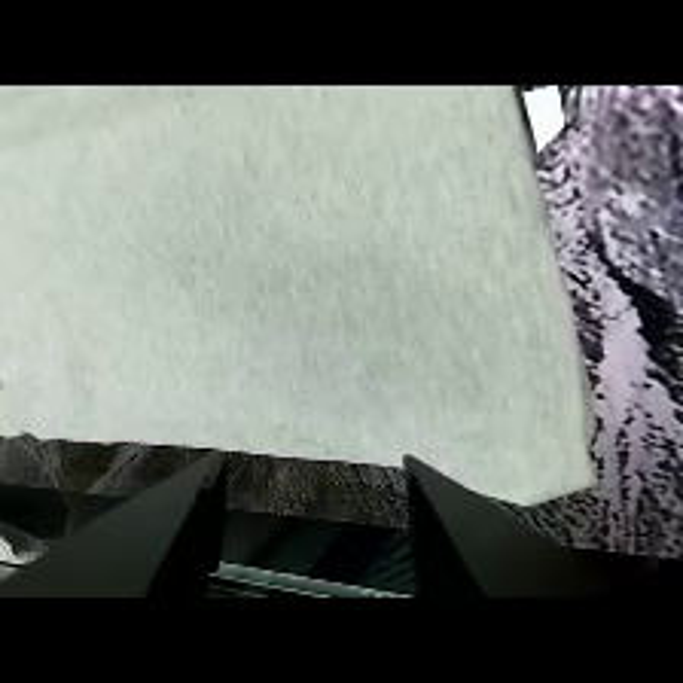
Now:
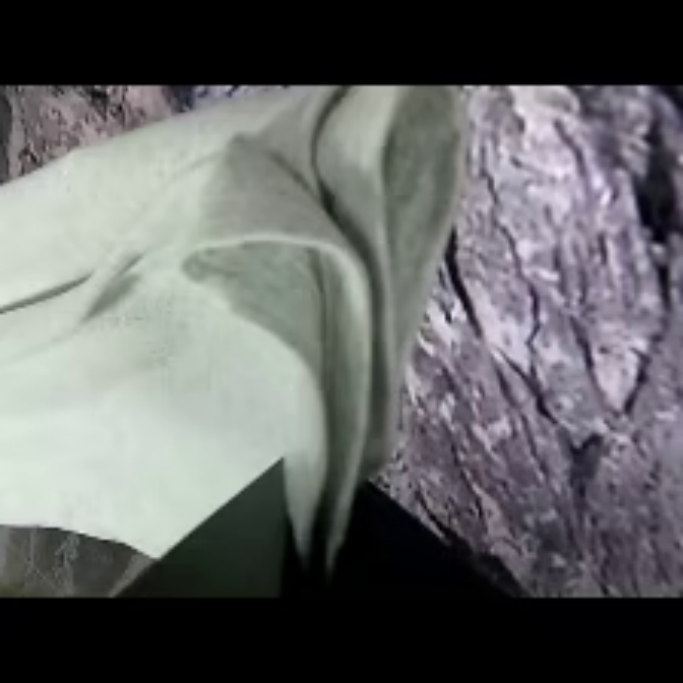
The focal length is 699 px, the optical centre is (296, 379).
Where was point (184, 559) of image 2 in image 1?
on the gripper
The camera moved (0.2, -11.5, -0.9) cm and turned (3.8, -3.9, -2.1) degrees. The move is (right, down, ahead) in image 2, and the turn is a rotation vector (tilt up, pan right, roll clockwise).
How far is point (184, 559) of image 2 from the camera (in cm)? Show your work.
Match in image 1: it moves with the camera, so can't triangulate
Depth by eye ≈ 12.8 cm
